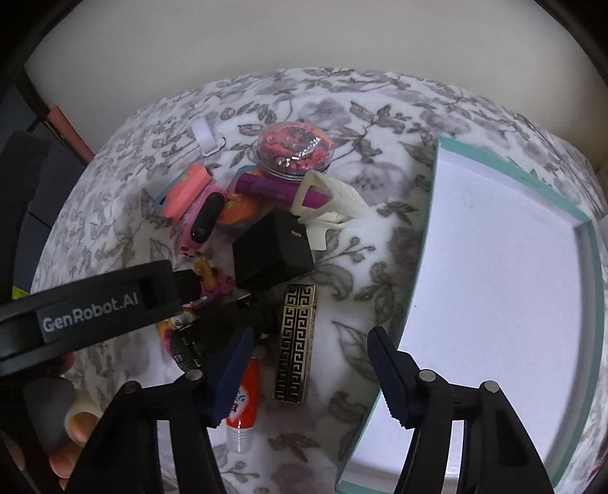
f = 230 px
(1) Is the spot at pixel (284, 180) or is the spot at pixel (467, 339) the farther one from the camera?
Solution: the spot at pixel (284, 180)
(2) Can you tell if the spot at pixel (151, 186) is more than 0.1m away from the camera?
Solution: yes
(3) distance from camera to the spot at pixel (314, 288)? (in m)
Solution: around 0.154m
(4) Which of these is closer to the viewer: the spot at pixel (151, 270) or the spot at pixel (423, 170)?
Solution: the spot at pixel (151, 270)
